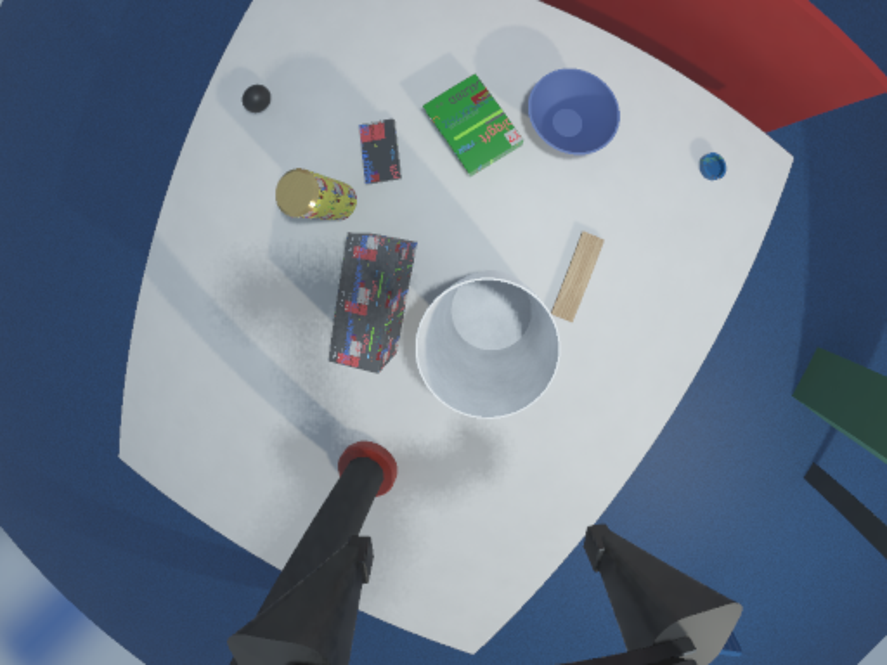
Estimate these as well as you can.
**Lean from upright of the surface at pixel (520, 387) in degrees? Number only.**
1

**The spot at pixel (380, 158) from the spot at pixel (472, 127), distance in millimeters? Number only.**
125

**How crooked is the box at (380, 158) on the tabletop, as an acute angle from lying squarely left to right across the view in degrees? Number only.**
83

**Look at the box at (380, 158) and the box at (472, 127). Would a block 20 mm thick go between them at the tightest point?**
yes

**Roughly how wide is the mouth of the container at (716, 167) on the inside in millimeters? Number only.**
29

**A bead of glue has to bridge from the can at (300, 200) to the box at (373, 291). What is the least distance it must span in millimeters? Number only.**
37

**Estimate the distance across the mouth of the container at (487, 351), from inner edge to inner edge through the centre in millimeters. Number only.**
118

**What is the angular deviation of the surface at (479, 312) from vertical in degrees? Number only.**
90

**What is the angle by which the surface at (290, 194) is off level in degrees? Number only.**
0

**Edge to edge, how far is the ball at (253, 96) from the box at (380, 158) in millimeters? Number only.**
144

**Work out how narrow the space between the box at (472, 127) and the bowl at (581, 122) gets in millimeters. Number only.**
22

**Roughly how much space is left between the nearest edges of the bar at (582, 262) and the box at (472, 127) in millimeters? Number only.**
132

